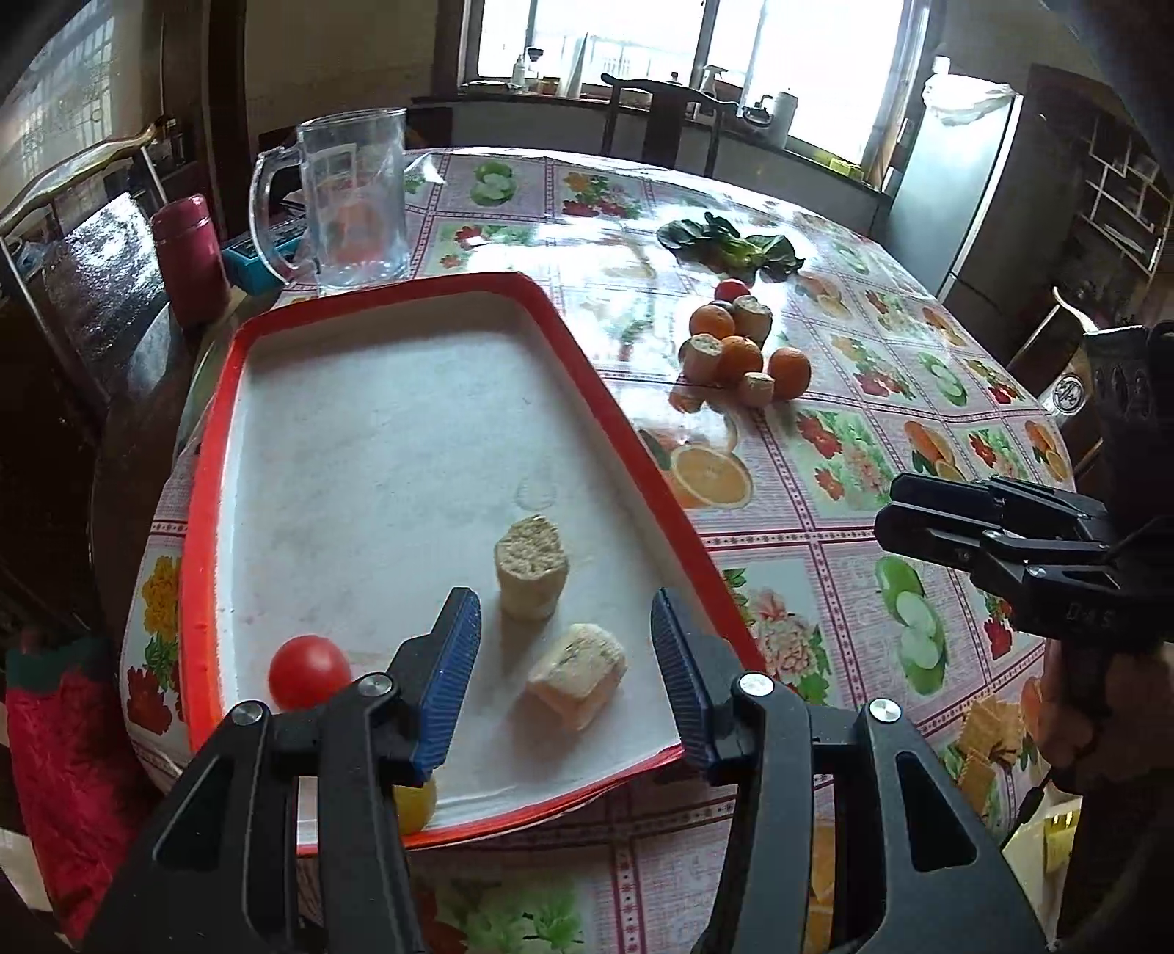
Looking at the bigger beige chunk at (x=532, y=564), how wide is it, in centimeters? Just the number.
2.5
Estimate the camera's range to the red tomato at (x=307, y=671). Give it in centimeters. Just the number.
12.1
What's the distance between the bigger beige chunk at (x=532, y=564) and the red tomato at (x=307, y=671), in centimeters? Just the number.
8.6
